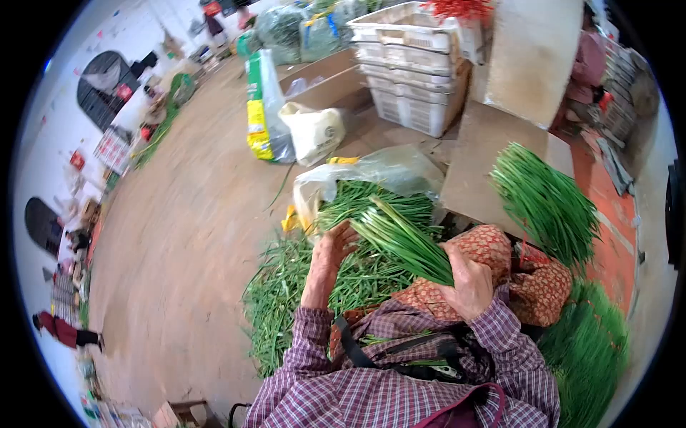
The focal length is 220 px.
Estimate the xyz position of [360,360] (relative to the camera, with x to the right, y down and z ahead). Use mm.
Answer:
(22, 278, 354)

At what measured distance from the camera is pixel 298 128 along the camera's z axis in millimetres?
988

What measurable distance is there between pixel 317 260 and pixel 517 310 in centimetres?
44.6

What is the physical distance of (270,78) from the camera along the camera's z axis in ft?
2.803

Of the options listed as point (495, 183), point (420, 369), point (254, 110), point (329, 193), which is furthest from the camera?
point (254, 110)

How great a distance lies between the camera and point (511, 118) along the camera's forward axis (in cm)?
52.0

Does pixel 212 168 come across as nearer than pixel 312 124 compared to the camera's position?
No

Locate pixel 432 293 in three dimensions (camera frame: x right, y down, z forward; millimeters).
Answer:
(164, 154, 391)

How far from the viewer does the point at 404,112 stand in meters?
1.008

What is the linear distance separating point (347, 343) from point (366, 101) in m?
1.202

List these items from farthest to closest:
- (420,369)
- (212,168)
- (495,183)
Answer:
(212,168), (495,183), (420,369)

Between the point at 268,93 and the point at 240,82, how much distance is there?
177.5cm

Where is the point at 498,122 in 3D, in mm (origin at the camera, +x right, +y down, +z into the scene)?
(466, -291, 524)

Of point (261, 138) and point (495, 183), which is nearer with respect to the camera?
point (495, 183)

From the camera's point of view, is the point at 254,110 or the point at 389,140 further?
the point at 389,140

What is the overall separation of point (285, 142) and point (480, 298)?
3.657ft

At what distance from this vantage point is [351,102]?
1.165 meters

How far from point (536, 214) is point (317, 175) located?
0.731 m

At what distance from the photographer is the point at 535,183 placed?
37.1 cm

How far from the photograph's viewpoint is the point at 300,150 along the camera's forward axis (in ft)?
3.520

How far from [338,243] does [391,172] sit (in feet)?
1.043

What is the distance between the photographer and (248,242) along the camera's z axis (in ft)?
3.354

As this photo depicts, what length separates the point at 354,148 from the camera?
1134 millimetres
